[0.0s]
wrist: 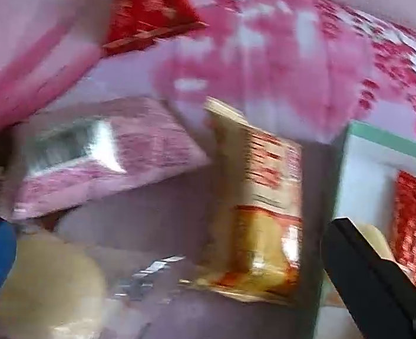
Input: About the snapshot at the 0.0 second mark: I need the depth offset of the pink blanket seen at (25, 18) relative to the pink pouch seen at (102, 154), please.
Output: approximately 6.2 cm
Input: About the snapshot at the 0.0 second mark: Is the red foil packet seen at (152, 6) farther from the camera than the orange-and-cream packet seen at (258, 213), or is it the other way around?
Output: the red foil packet
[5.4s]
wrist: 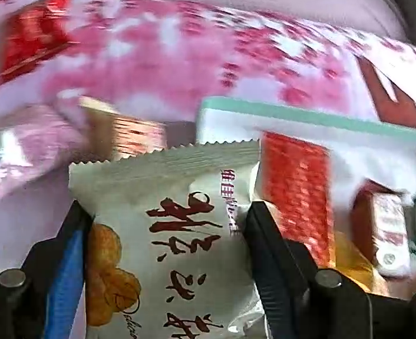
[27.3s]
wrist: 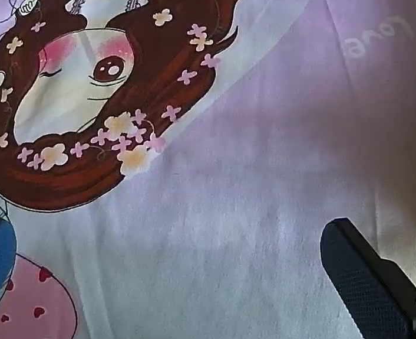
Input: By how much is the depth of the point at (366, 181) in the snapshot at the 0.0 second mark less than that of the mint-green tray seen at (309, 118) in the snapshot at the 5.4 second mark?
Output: 6.3 cm
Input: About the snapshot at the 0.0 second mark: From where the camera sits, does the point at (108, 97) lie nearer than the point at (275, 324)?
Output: nope
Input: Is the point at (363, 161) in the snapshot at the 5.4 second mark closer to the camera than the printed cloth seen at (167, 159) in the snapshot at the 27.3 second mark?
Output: nope
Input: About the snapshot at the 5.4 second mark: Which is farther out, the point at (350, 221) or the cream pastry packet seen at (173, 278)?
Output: the point at (350, 221)
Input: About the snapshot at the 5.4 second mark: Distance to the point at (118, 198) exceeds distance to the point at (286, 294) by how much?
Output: approximately 2.5 cm
